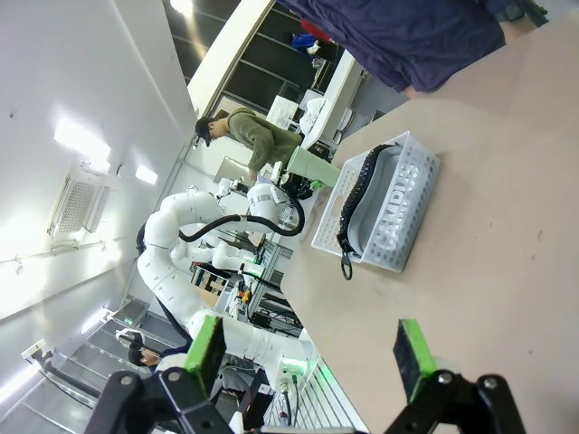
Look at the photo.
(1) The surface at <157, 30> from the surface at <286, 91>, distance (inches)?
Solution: 131.8
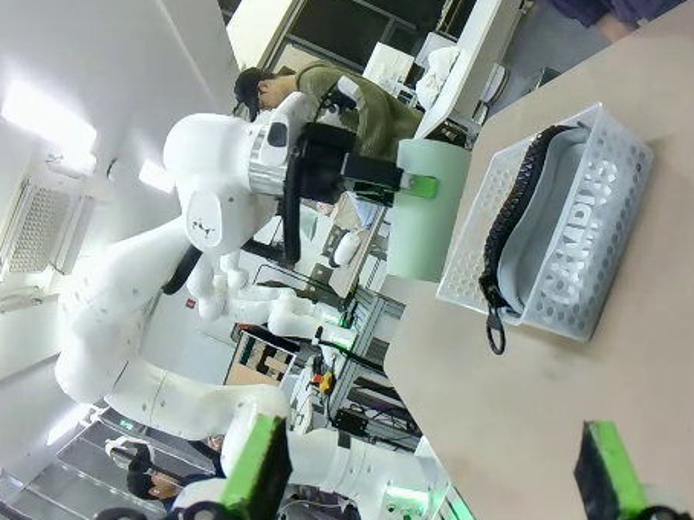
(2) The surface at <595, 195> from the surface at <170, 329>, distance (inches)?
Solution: 178.9
